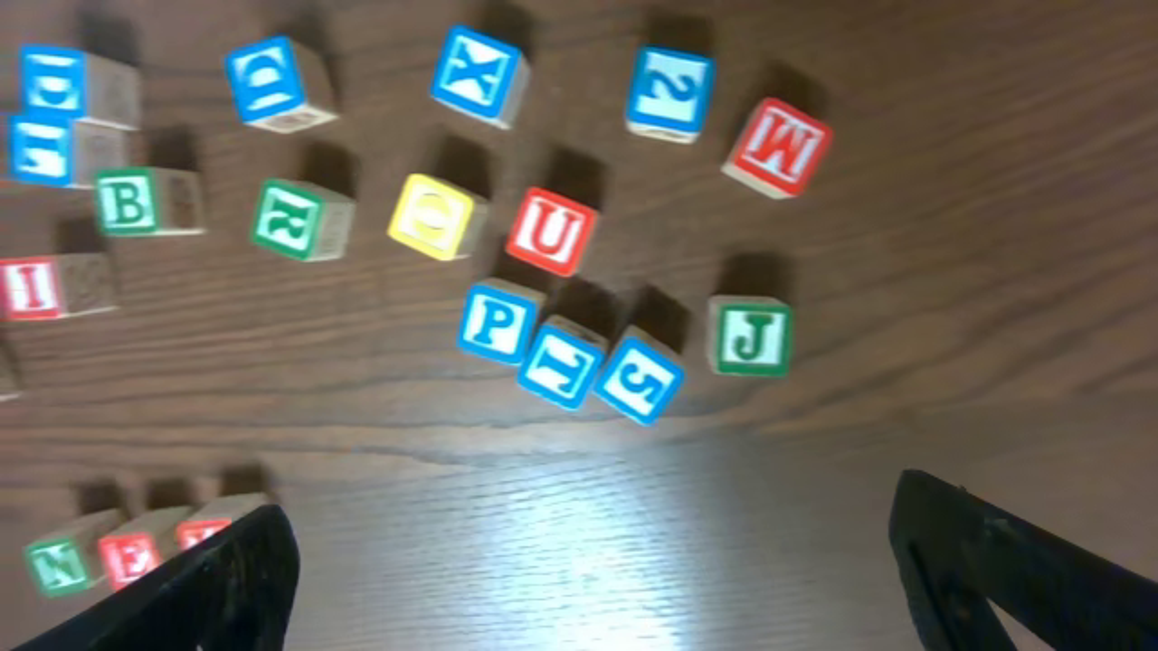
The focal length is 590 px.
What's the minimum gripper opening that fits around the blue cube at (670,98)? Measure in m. 0.031 m
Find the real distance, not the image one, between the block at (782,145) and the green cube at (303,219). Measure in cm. 20.6 cm
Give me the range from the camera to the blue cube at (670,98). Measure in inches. 9.2 in
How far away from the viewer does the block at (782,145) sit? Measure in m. 0.231 m
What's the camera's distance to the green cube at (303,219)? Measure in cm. 25.9 cm
